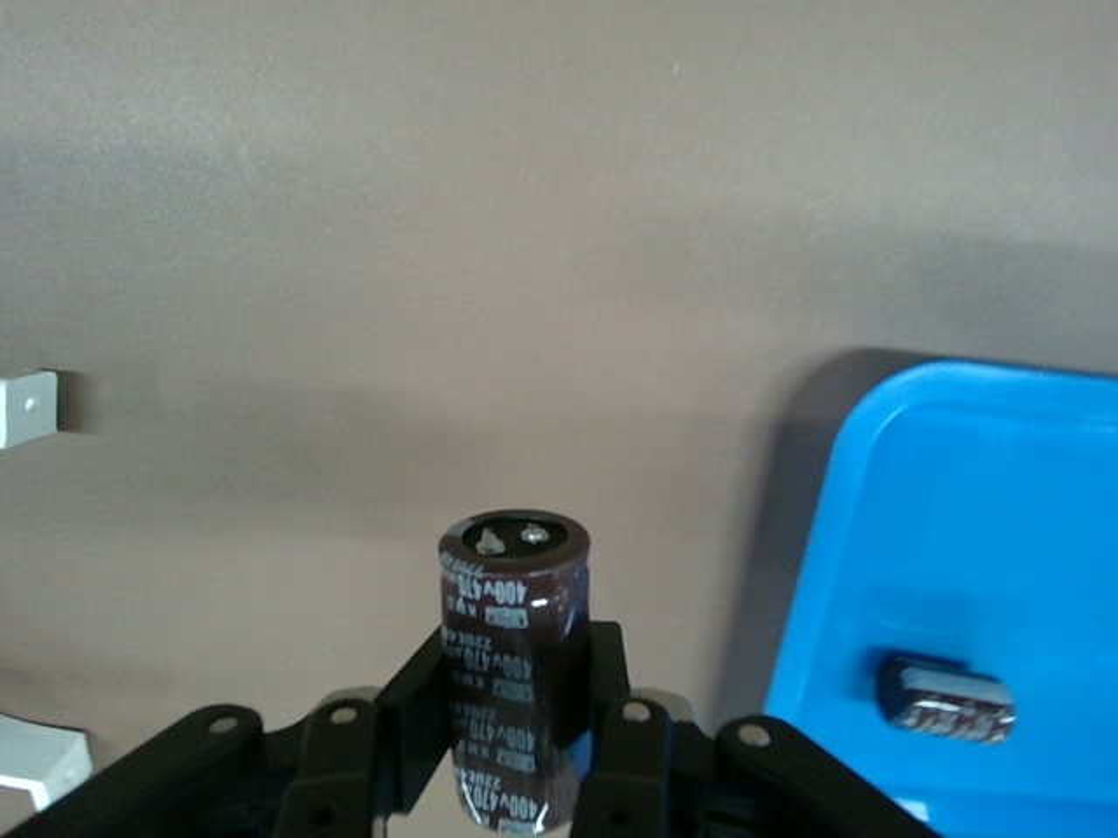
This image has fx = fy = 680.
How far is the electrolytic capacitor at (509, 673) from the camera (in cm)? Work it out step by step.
Real span ≈ 2.7 cm
Opposite edges: (451, 673), (587, 673)
Span in the image = 587 - 451 = 136 px
Distance from the camera = focal length · real span / span in the image = 680 · 2.7 / 136 = 13.5 cm
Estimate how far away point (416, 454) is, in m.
0.272
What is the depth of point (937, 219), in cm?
24.8
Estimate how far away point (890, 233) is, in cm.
25.0
